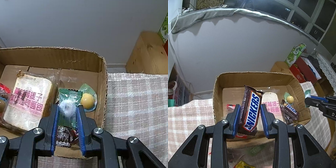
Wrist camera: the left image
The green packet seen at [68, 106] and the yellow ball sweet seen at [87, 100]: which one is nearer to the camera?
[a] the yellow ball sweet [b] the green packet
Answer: b
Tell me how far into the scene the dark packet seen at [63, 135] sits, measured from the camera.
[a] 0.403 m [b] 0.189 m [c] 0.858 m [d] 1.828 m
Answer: b
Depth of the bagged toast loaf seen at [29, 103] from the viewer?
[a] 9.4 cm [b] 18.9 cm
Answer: b
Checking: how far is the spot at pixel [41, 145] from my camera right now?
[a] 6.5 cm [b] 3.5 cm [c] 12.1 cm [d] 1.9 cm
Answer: a
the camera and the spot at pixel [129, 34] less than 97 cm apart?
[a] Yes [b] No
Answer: a
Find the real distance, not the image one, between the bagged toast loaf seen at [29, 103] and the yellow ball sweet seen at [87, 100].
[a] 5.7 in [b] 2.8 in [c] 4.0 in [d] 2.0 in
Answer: c
